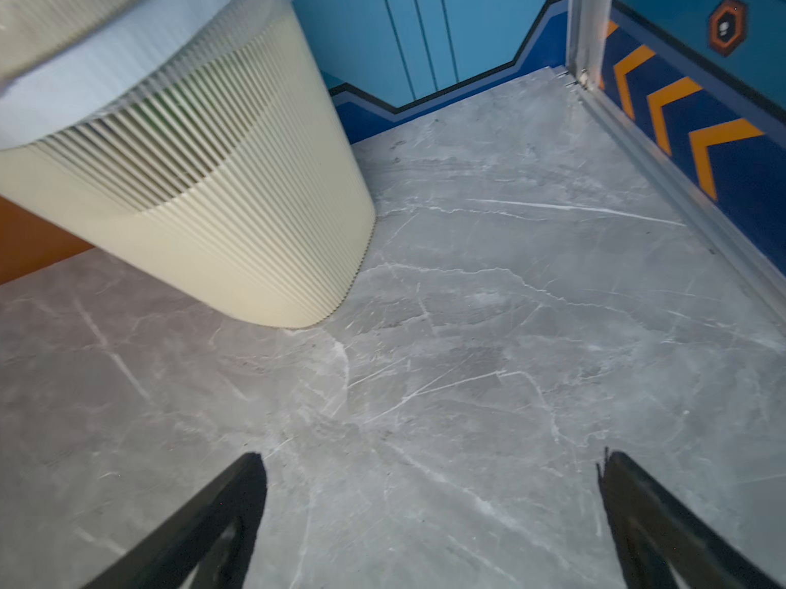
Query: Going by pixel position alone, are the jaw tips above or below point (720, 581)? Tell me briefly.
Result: In the picture, the jaw tips are above point (720, 581).
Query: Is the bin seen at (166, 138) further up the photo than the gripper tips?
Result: Yes.
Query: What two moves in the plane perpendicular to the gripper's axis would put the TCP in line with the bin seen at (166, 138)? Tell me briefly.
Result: You'd move 0.154 m left and 0.064 m up.
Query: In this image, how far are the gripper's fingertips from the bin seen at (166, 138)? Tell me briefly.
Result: The bin lies roughly 0.227 m from the fingertips.
